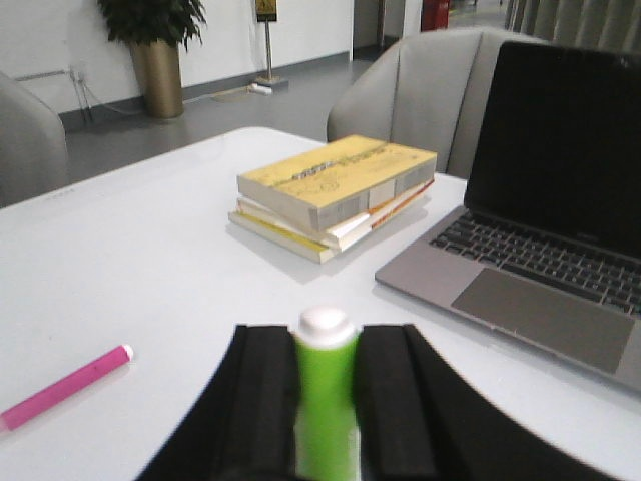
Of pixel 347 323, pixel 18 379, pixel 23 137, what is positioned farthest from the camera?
pixel 23 137

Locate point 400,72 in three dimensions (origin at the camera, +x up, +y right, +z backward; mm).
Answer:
(319, 169, -1013)

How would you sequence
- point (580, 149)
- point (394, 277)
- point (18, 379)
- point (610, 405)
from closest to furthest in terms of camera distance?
point (610, 405)
point (18, 379)
point (394, 277)
point (580, 149)

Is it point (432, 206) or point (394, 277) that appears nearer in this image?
point (394, 277)

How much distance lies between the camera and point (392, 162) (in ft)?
1.997

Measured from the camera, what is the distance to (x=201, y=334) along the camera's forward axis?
441 mm

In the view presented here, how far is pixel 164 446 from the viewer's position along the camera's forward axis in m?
0.076

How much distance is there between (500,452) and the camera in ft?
0.241

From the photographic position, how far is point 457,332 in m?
0.441

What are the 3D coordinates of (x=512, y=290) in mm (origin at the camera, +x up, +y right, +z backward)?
(-59, 188, -479)

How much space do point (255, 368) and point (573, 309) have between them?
0.436 metres

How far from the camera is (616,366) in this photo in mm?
393

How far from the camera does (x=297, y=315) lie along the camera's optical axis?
0.462m

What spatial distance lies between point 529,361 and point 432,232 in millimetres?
199

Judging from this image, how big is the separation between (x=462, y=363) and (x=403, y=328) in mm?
322

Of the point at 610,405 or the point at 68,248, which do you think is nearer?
the point at 610,405

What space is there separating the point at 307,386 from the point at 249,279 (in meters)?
0.410

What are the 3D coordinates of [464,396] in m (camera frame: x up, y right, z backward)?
(-0.029, 0.026, -0.087)

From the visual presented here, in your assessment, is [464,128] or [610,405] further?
[464,128]

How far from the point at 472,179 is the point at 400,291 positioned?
216 mm

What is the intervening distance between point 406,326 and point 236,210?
513 millimetres

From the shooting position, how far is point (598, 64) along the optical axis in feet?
1.648

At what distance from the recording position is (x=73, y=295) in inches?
19.36
